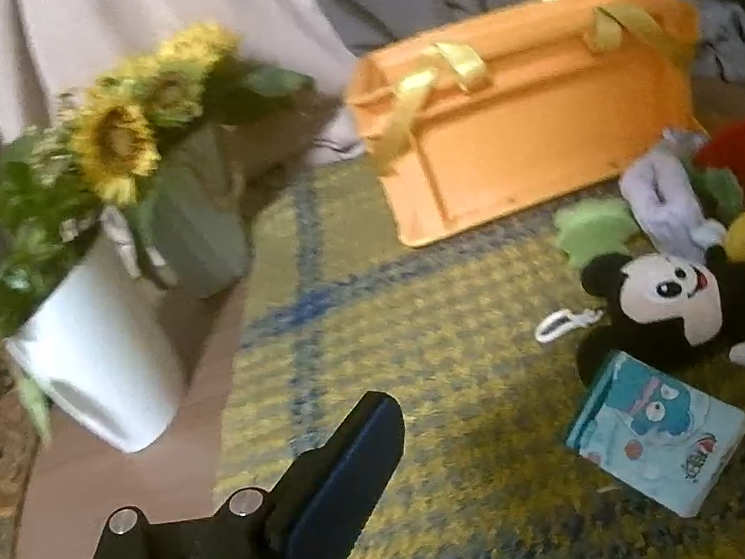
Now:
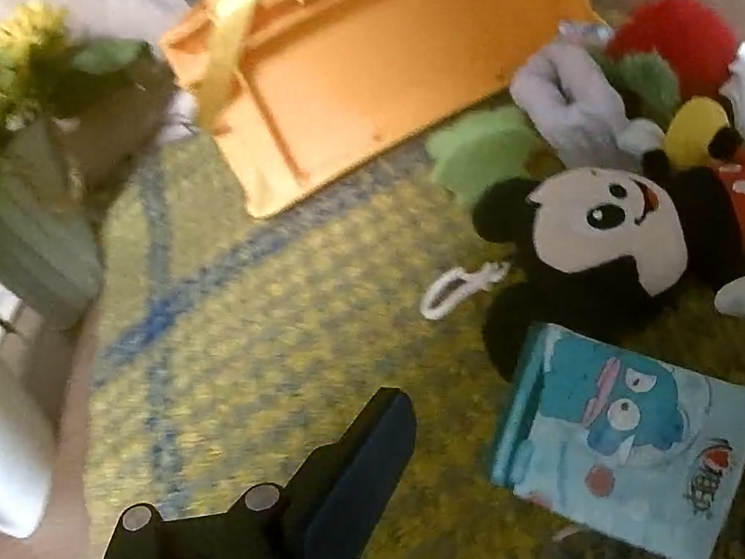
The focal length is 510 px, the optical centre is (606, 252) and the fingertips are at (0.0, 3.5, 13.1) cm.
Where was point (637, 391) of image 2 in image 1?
[666, 398]
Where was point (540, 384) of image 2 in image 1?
[608, 387]
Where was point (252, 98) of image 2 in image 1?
[418, 155]
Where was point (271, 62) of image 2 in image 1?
[436, 131]
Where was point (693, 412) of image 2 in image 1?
[697, 415]
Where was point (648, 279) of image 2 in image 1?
[691, 334]
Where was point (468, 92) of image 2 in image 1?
[587, 174]
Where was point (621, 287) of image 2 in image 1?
[673, 337]
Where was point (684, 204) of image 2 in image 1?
[727, 287]
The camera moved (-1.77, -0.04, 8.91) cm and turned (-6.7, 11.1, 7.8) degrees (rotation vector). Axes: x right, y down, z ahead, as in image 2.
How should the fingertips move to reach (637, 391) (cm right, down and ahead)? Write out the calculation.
Match in image 1: (666, 398)
Lens distortion: small
Without the rotation = (666, 398) rotated by (6.7, -11.1, -7.8) degrees = (581, 332)
Disparity in y = 332 - 391 = -59 px
Pixels from centre = 332 - 252 = 80 px
Depth = (focal length * move down - pixels from centre * move ahead) / disparity = (510 * (-0.04) - 80 * 8.91) / (-59) = (-20.4 - 712.8) / (-59) = -733.2 / (-59) = 12.4 cm
Right of the camera = (x - centre x) * depth / focal length = (637 - 606) * 12.4 / 510 = 0.8 cm
Down from the camera = (y - centre y) * depth / focal length = (391 - 252) * 12.4 / 510 = 3.4 cm
Offset = (right, down, depth) - fingertips = (0.8, 3.4, 12.4) - (0.0, 3.5, 13.1) = (0.8, -0.1, -0.7) cm
Between the fingers? yes
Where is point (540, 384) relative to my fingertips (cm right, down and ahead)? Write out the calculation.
Match in image 1: (608, 387)
Lens distortion: small
Without the rotation = (608, 387) rotated by (6.7, -11.1, -7.8) degrees = (524, 332)
Disparity in y = 332 - 384 = -52 px
Pixels from centre = 332 - 252 = 80 px
Depth = (focal length * move down - pixels from centre * move ahead) / disparity = (510 * (-0.04) - 80 * 8.91) / (-52) = (-20.4 - 712.8) / (-52) = -733.2 / (-52) = 14.1 cm
Right of the camera ~ -1.9 cm
Down from the camera ~ 3.8 cm
Offset = (right, down, depth) - fingertips = (-1.9, 3.8, 14.1) - (0.0, 3.5, 13.1) = (-1.9, 0.3, 1.0) cm
Between the fingers? maybe
